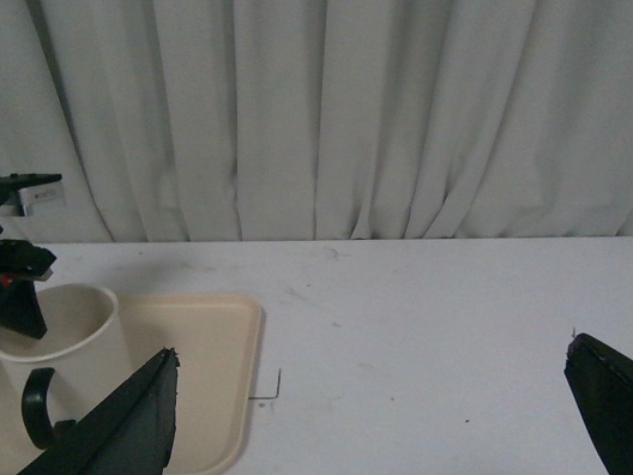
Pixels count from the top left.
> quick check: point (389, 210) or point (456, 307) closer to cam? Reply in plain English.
In the depth comparison of point (389, 210) and point (456, 307), the closer one is point (456, 307).
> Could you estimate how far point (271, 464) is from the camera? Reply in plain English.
The estimated depth of point (271, 464) from the camera is 0.364 metres.
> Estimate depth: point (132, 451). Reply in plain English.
In camera coordinates, point (132, 451) has a depth of 0.078 metres.
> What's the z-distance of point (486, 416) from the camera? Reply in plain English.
The distance between the lens and point (486, 416) is 0.404 metres.
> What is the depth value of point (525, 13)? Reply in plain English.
The estimated depth of point (525, 13) from the camera is 0.480 metres.
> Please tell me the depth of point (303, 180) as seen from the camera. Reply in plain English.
The depth of point (303, 180) is 0.597 metres.
